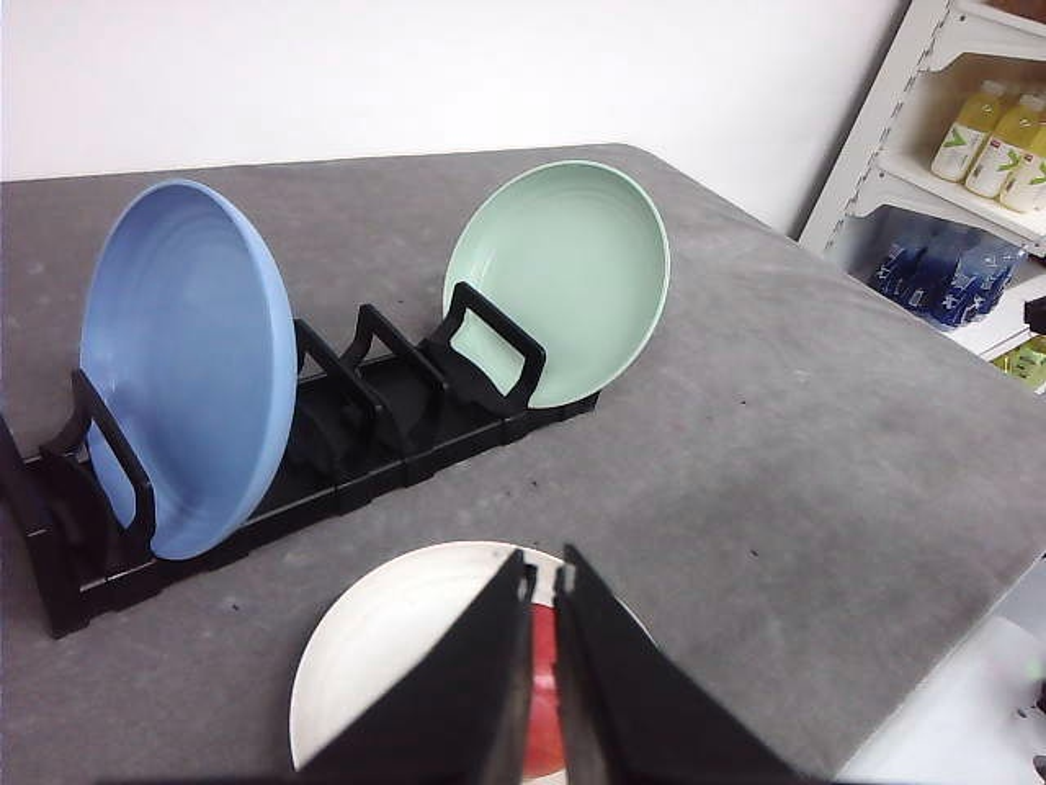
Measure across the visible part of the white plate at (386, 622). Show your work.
Real size: about 13.8 cm
Opposite edges: (290, 719), (468, 541)
Apparent size = sqrt((468 - 290)^2 + (719 - 541)^2) = 252 px
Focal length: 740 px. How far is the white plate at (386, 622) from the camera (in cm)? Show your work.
Distance = focal length * real size / apparent size = 740 * 13.8 / 252 = 40.5 cm
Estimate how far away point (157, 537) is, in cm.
40.6
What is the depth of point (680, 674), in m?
0.087
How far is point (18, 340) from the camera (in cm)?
53.2
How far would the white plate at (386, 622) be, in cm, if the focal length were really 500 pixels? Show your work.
Distance = focal length * real size / apparent size = 500 * 13.8 / 252 = 27.4 cm
